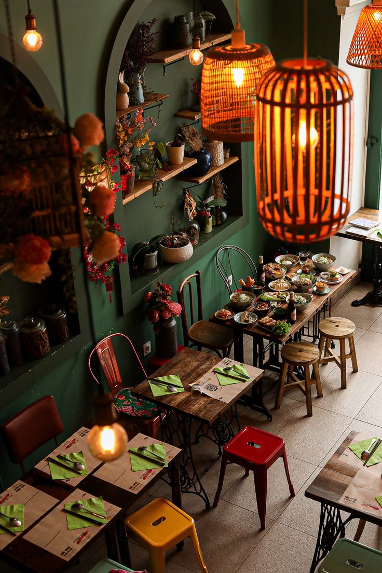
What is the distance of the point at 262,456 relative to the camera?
4996 millimetres

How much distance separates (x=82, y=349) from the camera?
5582mm

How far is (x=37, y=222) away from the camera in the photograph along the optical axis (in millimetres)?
2562

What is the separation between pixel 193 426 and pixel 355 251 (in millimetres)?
3349

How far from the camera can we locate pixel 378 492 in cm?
413

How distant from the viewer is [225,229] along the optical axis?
7.18 m

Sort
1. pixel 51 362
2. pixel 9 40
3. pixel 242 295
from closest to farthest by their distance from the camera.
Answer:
pixel 9 40 < pixel 51 362 < pixel 242 295

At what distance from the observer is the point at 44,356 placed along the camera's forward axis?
520 cm

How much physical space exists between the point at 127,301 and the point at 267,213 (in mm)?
3681

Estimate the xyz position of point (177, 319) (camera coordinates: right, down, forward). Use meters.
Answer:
(-0.14, 0.34, 6.93)

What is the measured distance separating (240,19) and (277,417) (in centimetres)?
390

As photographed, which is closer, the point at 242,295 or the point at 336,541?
the point at 336,541

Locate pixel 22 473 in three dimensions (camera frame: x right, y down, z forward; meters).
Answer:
(-1.32, 1.46, 5.29)

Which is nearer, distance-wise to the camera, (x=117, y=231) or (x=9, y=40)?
(x=9, y=40)

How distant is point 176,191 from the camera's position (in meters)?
6.71

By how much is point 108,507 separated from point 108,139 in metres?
2.79

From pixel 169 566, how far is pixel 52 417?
1358mm

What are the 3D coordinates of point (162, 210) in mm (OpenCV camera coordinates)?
(-274, -737, 6555)

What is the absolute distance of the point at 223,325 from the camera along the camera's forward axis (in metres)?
6.16

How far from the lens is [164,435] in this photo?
6137 millimetres

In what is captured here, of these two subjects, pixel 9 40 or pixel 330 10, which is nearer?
pixel 9 40

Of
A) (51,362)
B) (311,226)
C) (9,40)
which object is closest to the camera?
(311,226)

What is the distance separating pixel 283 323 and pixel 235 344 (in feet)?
1.67
